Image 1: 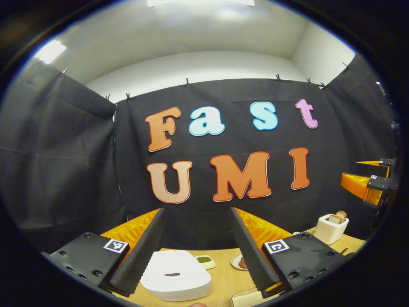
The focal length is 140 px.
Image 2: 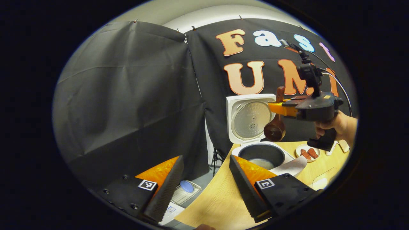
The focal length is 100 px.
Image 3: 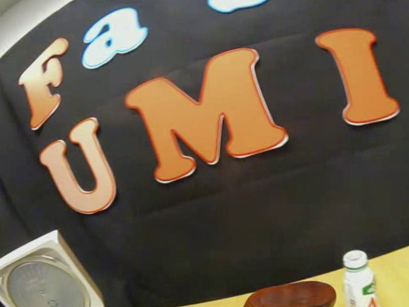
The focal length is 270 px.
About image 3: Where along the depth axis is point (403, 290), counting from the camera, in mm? About 359 millimeters.
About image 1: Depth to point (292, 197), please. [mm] About 667 millimeters.
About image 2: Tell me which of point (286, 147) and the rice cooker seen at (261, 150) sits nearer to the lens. The rice cooker seen at (261, 150).
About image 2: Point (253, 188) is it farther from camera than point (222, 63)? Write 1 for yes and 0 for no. 0
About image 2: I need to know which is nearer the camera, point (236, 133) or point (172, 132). Point (236, 133).
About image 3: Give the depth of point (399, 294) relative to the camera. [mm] About 356 millimeters.
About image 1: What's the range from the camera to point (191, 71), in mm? About 1278 millimeters.
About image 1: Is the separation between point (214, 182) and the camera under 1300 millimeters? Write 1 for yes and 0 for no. 1
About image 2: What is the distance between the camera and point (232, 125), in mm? About 417 millimeters.
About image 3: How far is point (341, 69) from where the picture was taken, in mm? About 558 millimeters.
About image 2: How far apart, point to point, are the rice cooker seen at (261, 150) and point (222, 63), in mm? About 818 millimeters.
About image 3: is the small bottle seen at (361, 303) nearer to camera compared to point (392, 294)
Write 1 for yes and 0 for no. 1
